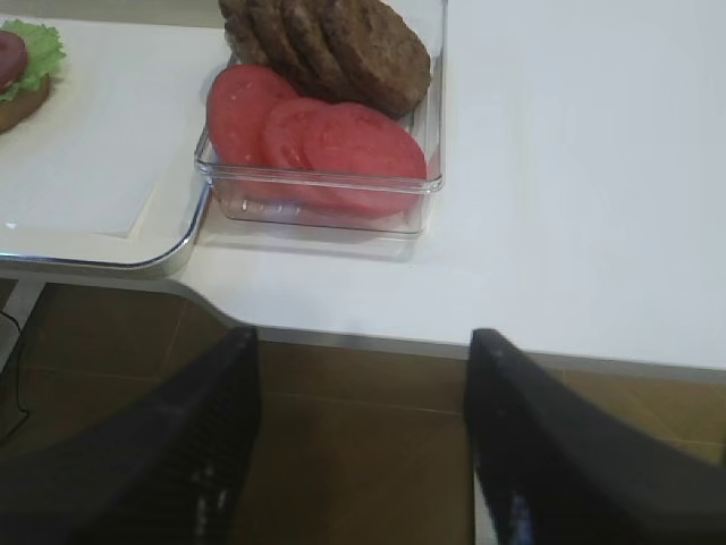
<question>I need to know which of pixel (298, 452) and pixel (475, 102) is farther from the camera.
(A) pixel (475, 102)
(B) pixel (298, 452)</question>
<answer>B</answer>
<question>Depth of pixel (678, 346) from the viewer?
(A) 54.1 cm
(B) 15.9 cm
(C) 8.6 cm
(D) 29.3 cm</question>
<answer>D</answer>
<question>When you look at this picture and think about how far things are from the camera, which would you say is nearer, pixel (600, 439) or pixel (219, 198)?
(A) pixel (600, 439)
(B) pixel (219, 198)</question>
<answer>A</answer>
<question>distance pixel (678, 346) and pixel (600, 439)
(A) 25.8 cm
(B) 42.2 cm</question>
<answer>A</answer>
